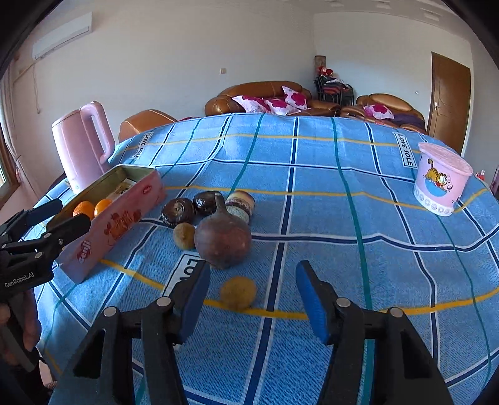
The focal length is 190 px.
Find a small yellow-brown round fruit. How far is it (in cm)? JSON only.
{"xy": [238, 291], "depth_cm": 13.1}
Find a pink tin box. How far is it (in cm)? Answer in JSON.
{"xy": [128, 204], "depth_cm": 21.4}
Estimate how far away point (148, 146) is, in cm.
41.5
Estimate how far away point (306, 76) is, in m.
3.077
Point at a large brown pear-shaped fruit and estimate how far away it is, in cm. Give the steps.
Position in the image: (222, 236)
Endpoints: (204, 218), (241, 261)
Span in the image = √((241 - 204)² + (261 - 218)²) = 57 px
Real span ≈ 4.8 cm
Depth = focal length · real span / span in the image = 190 · 4.8 / 57 = 16.0 cm
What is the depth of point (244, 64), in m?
2.270
